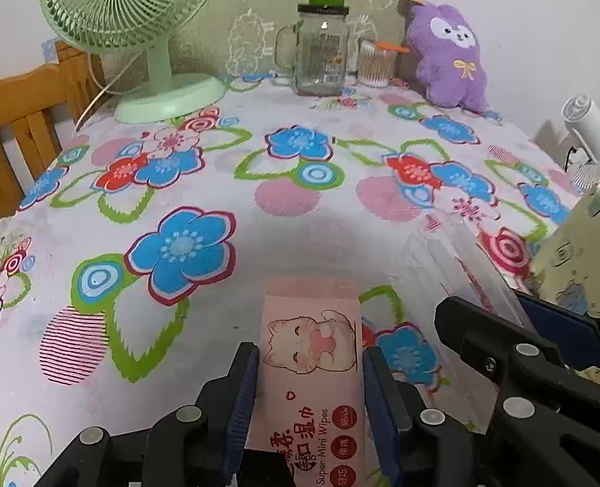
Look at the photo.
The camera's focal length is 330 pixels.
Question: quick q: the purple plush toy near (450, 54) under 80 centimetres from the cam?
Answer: Yep

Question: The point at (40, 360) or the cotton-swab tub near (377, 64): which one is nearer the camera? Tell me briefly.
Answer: The point at (40, 360).

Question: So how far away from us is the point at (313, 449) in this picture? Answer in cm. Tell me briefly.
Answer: Around 9 centimetres.

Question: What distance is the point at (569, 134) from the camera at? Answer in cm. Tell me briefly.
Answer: It's about 68 centimetres away.

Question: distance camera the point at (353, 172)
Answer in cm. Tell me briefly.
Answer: Somewhere near 30 centimetres.

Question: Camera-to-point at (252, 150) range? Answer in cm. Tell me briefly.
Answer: About 33 centimetres.

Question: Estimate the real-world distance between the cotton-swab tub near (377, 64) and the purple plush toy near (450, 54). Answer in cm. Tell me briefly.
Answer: Around 12 centimetres, point to point.

